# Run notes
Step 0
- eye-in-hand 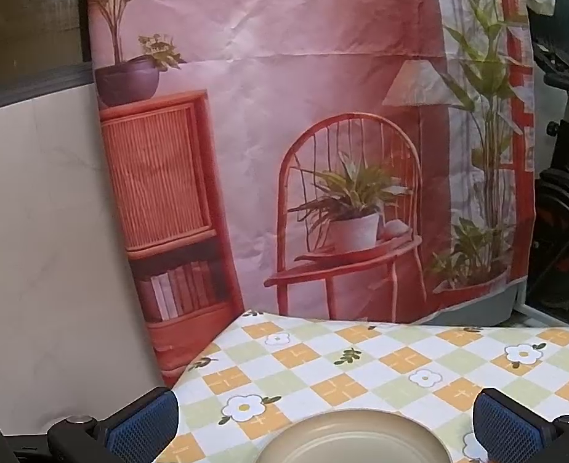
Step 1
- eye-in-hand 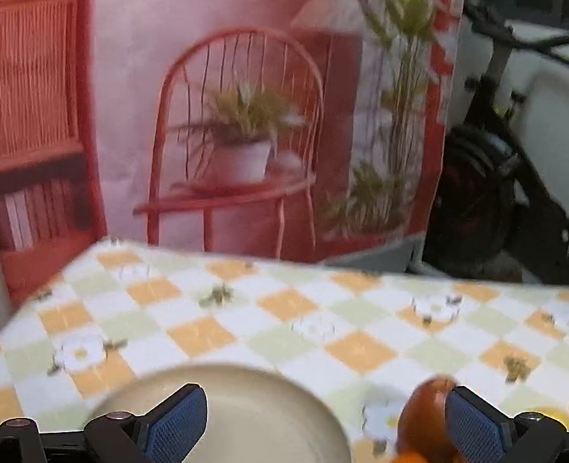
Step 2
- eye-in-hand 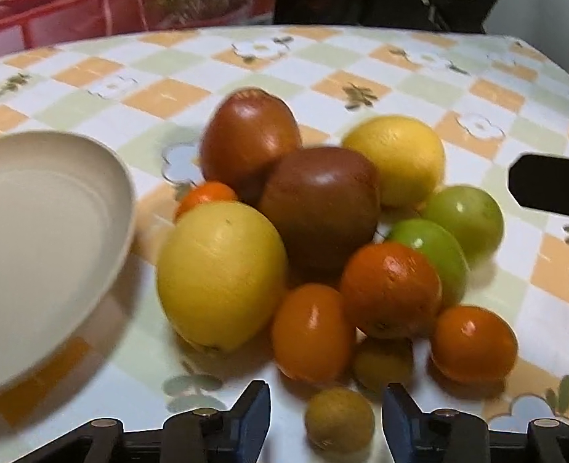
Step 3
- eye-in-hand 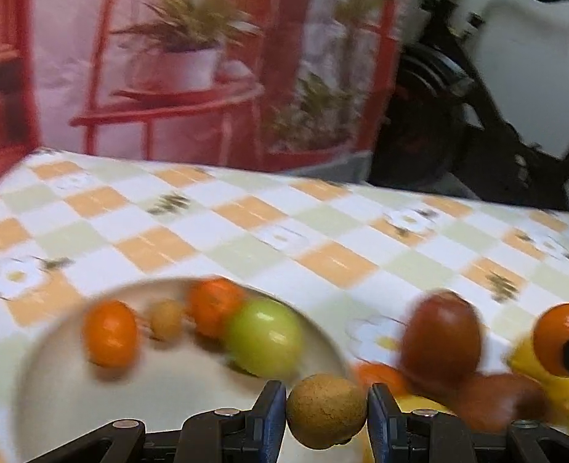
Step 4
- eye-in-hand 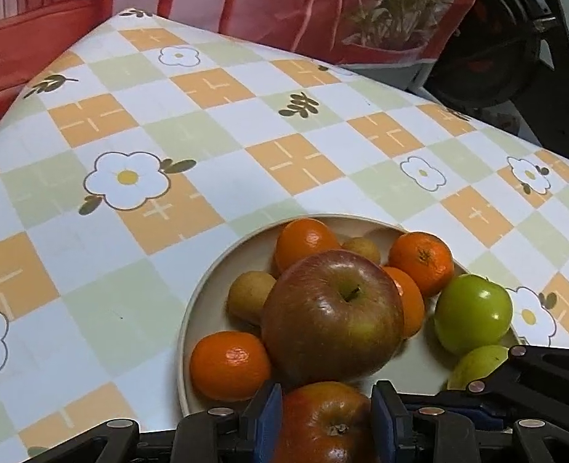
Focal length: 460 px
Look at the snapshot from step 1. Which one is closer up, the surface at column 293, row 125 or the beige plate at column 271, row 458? beige plate at column 271, row 458
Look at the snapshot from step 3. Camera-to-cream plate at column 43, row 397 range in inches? 8.9
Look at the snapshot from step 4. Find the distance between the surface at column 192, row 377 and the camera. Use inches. 7.5
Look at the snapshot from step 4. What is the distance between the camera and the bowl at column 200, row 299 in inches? 8.5
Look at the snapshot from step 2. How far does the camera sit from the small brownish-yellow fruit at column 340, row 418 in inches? 6.1
